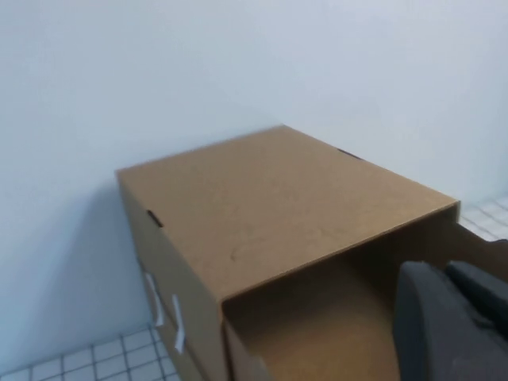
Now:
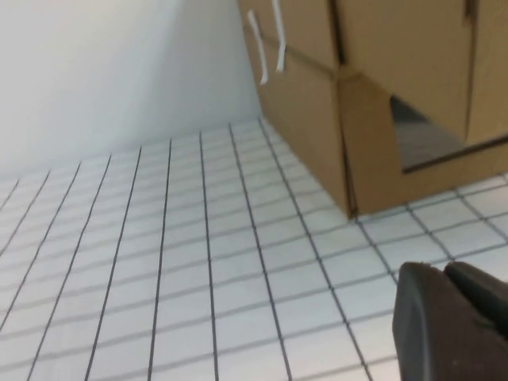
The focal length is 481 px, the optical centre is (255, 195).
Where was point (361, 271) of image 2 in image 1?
out of view
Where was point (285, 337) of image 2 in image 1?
out of view
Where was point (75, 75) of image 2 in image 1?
out of view
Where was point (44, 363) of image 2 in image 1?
out of view
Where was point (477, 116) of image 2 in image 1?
out of view
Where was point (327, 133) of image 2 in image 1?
out of view
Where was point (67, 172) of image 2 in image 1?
out of view
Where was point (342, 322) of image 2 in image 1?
out of view
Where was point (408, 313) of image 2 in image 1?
on the gripper
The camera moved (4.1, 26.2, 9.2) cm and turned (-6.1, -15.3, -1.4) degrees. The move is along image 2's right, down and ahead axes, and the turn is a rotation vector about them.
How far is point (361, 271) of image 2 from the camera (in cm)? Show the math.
In image 1: out of view, so can't triangulate
Depth ≈ 39.3 cm
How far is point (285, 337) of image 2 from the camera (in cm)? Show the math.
In image 1: out of view, so can't triangulate
Depth ≈ 35.0 cm
